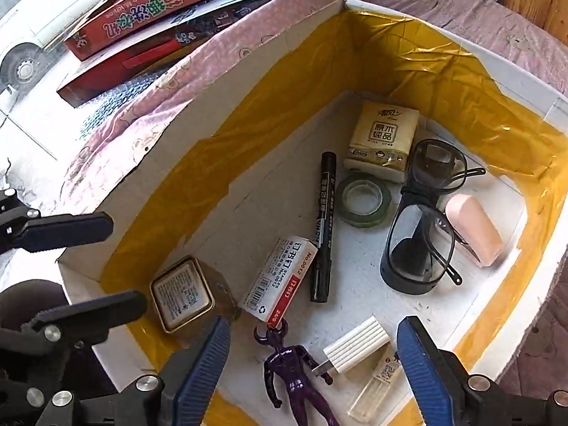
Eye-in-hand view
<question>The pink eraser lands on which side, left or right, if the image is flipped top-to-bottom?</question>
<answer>right</answer>
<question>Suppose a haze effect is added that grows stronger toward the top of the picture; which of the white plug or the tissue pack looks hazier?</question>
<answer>the tissue pack</answer>
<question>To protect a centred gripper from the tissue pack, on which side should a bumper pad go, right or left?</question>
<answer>right</answer>
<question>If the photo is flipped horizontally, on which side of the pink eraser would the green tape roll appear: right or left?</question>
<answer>right</answer>
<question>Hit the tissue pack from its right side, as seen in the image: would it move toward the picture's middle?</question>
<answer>yes</answer>
